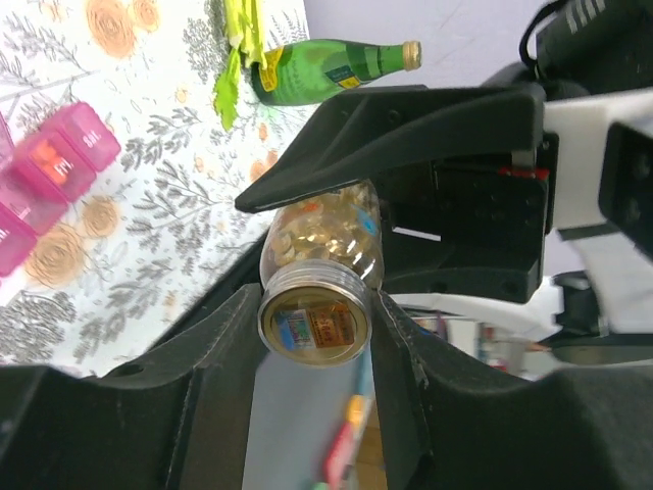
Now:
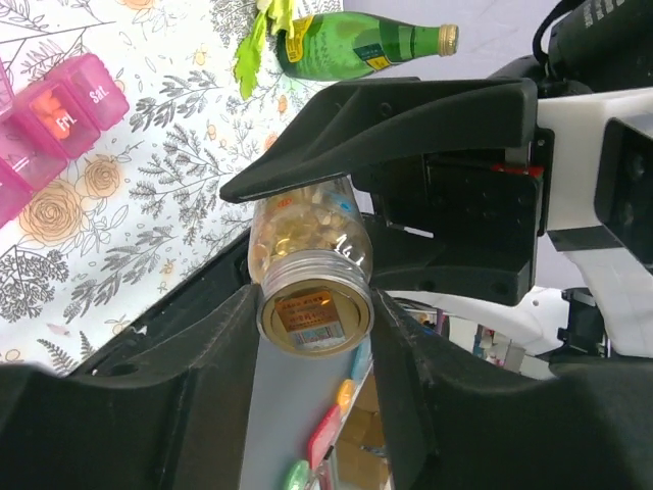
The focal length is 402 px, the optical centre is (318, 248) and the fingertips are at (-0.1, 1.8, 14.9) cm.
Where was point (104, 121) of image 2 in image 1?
[98, 164]
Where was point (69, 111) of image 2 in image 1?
[66, 157]
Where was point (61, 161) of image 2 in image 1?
[62, 205]
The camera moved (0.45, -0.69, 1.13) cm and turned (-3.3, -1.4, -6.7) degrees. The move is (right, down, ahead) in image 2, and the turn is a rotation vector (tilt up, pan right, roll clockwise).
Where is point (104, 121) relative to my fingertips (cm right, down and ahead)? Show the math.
Same point in image 1: (98, 164)
Lens distortion: small
Without the rotation = (98, 164) rotated by (3.3, 1.4, 6.7) degrees = (120, 116)
Disparity in x = 120 − 104 = 16 px
Pixels from centre = 120 − 318 = -198 px
Depth = (focal length × move right − pixels from centre × move ahead) ÷ disparity = (402 × 0.45 − (-198) × 1.13) ÷ 16 = (180.9 − (-223.74)) ÷ 16 = 404.64 ÷ 16 = 25.3 cm
Right of the camera ≈ -13.7 cm
Down from the camera ≈ -8.1 cm
Offset = (right, down, depth) − fingertips = (-13.7, -8.1, 25.3) − (-0.1, 1.8, 14.9) = (-13.6, -9.9, 10.4) cm
Between the fingers? no
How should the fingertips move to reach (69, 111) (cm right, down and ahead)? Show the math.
Same point in image 1: (66, 157)
Lens distortion: small
Without the rotation = (66, 157) rotated by (3.3, 1.4, 6.7) degrees = (89, 105)
Disparity in x = 89 − 69 = 20 px
Pixels from centre = 89 − 318 = -229 px
Depth = (focal length × move right − pixels from centre × move ahead) ÷ disparity = (402 × 0.45 − (-229) × 1.13) ÷ 20 = (180.9 − (-258.77)) ÷ 20 = 439.67 ÷ 20 = 22.0 cm
Right of the camera ≈ -13.8 cm
Down from the camera ≈ -7.6 cm
Offset = (right, down, depth) − fingertips = (-13.8, -7.6, 22.0) − (-0.1, 1.8, 14.9) = (-13.7, -9.4, 7.1) cm
Between the fingers? no
